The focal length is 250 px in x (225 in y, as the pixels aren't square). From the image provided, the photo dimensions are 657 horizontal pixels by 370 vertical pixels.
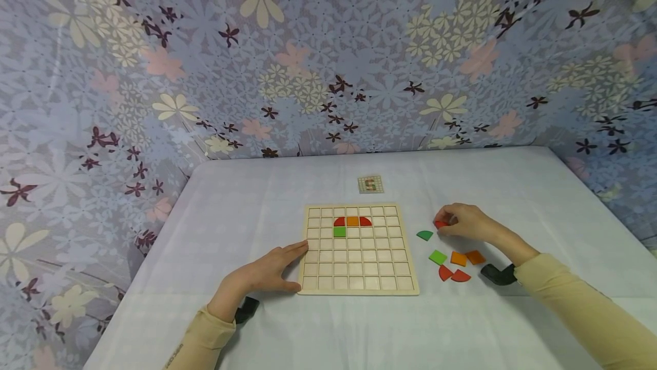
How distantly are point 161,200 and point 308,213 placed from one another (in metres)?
0.371

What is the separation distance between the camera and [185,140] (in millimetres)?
688

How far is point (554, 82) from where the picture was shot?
1.703 feet

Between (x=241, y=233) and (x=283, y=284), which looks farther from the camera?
(x=241, y=233)

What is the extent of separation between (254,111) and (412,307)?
565 millimetres

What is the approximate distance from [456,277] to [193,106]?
70.9cm

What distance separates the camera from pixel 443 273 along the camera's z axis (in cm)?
46.4

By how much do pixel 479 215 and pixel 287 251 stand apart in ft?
1.183

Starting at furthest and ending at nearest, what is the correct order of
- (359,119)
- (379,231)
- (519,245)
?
(359,119), (379,231), (519,245)

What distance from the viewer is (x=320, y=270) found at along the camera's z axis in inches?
19.33

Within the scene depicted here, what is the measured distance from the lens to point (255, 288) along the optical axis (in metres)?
0.408

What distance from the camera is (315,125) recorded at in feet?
2.086

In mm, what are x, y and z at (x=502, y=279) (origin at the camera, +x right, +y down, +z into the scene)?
(304, 176, 417)

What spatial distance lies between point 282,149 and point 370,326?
1.737 feet

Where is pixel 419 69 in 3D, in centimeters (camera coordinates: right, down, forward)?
(18.2, -23.5, 45.7)

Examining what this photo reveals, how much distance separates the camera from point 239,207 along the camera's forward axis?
62.7cm

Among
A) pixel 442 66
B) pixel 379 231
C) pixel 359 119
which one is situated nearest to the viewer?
pixel 442 66

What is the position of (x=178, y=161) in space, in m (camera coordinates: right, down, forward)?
(-0.393, -0.069, 0.683)

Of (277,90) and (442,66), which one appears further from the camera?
(277,90)

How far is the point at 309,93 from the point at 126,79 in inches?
14.73

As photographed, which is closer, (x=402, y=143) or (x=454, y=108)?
(x=454, y=108)

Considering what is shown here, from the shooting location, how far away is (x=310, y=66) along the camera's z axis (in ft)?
1.605

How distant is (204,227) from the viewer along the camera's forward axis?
1.940ft
